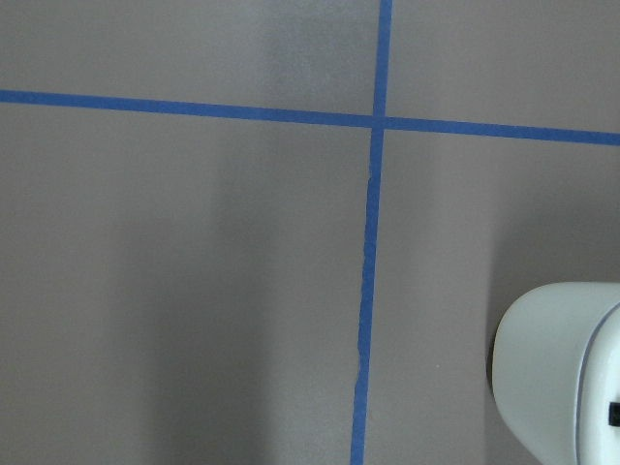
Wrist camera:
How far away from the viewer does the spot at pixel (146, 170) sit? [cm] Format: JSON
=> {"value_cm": 36}
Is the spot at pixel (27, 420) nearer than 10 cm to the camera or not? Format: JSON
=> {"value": false}
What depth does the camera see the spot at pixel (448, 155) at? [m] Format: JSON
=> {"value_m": 0.36}
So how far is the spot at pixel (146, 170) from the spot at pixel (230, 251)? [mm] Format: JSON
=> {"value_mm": 93}
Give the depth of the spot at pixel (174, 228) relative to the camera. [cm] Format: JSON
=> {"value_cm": 35}
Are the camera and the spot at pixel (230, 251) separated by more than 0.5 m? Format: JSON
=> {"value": false}
